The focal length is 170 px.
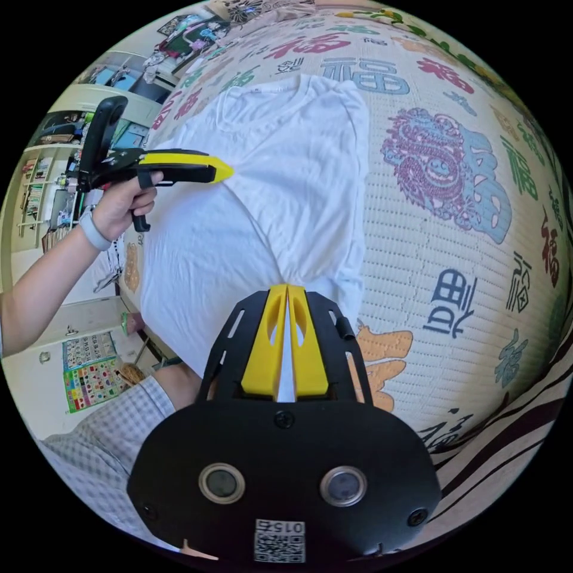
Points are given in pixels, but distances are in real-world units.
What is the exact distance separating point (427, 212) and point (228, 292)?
0.268 meters

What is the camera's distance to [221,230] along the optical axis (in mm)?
229

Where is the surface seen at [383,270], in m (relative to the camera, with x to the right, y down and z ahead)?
(0.096, -0.020, 0.151)

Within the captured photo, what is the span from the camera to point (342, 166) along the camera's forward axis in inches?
5.87

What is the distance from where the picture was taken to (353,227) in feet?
0.515

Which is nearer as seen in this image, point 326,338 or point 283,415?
point 283,415

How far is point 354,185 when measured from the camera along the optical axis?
14.8cm

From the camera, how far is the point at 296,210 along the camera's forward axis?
17.9 centimetres

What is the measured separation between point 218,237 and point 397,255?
0.234 metres

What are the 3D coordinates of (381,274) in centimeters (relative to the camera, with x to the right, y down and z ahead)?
(9.5, -1.6, 15.3)

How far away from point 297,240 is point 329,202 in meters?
0.056

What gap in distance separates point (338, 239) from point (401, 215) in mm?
72

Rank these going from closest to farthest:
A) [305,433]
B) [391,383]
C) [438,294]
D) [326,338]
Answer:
[305,433], [326,338], [438,294], [391,383]

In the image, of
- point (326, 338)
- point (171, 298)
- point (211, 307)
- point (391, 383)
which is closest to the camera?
point (326, 338)

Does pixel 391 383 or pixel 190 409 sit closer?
pixel 190 409

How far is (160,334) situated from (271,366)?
478mm

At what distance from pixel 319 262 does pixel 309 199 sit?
0.073 m

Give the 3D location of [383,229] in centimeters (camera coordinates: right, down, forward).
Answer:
(9.6, -6.1, 14.5)

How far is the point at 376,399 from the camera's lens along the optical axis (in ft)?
0.546

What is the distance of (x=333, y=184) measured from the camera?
6.18 inches

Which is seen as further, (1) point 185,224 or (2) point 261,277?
(1) point 185,224

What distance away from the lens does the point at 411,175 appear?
12.1 centimetres

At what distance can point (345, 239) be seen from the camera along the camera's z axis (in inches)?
6.35
